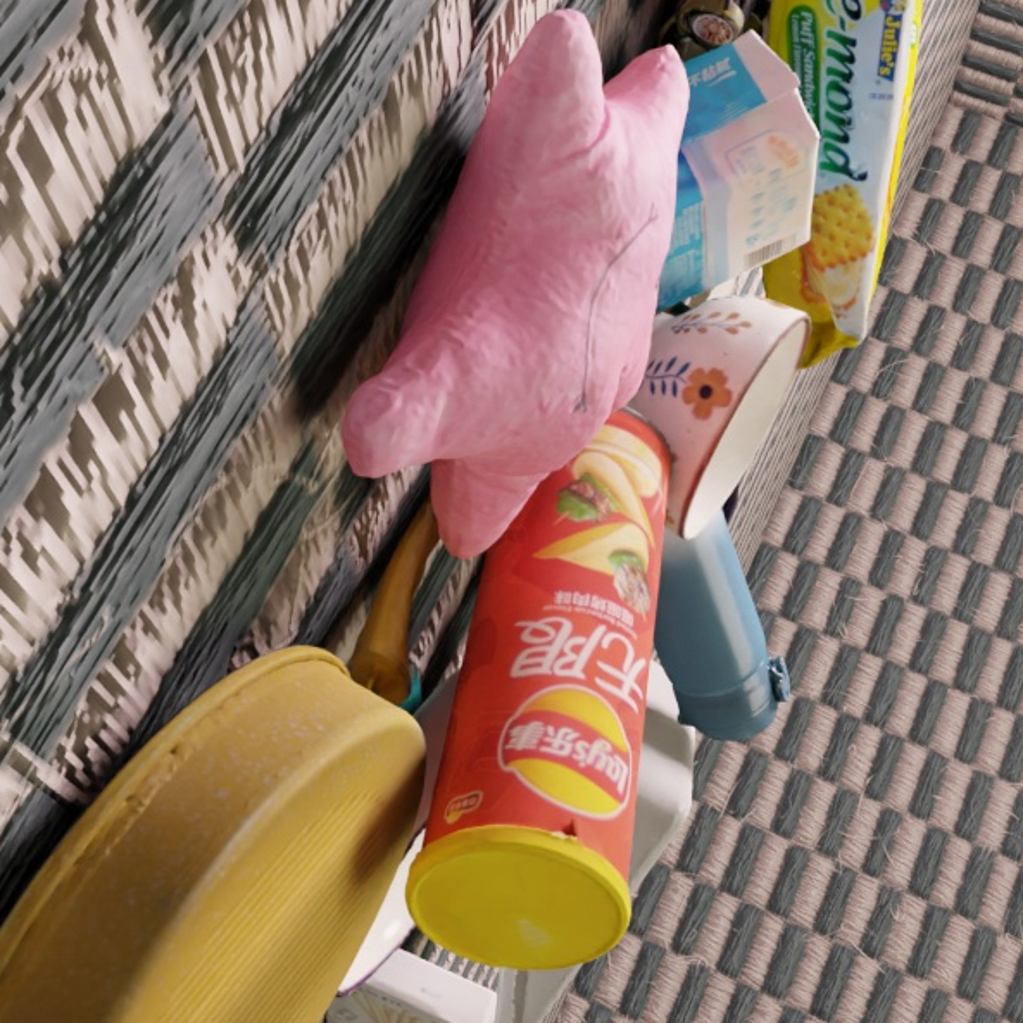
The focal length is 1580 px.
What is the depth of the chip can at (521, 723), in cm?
57.5
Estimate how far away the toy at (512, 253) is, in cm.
53.9
